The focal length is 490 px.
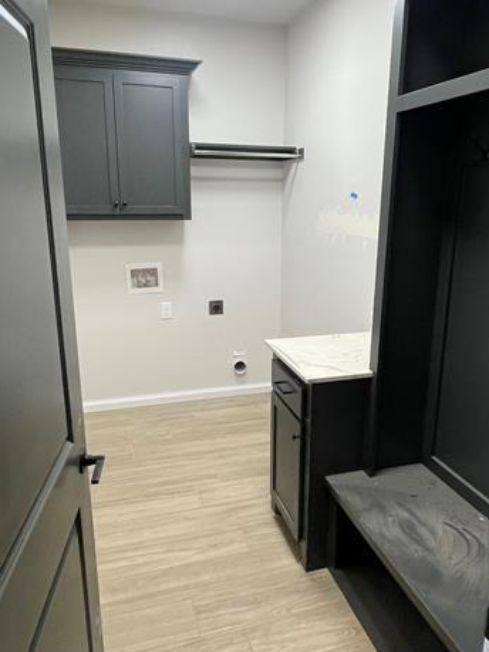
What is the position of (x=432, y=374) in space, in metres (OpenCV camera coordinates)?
(0.78, 0.20, 1.96)

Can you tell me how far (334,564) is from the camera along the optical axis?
2149 mm

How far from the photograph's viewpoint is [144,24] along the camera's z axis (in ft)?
11.3

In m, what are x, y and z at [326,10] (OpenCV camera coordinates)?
(0.52, -1.96, 3.00)

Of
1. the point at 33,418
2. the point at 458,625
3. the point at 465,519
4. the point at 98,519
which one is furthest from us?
the point at 98,519

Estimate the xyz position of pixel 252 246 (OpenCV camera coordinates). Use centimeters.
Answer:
(8, -65, 399)

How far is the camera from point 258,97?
12.2ft

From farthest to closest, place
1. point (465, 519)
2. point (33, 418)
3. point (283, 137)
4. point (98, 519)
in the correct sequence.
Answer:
1. point (283, 137)
2. point (98, 519)
3. point (465, 519)
4. point (33, 418)

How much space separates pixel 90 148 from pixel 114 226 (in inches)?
23.3

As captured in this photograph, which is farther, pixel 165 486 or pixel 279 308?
pixel 279 308

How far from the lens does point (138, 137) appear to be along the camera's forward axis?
3340 millimetres

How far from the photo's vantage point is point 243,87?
367cm

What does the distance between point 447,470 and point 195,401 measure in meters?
2.50

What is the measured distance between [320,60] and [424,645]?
3.21 m

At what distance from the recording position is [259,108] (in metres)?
3.74

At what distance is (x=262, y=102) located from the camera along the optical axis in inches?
147

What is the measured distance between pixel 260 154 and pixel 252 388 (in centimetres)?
194

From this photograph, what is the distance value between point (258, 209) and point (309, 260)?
2.35ft

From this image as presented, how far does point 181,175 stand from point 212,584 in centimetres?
259

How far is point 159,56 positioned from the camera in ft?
10.8

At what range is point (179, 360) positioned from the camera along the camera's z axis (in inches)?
159

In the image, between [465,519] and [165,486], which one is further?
[165,486]

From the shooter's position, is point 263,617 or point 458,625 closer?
point 458,625
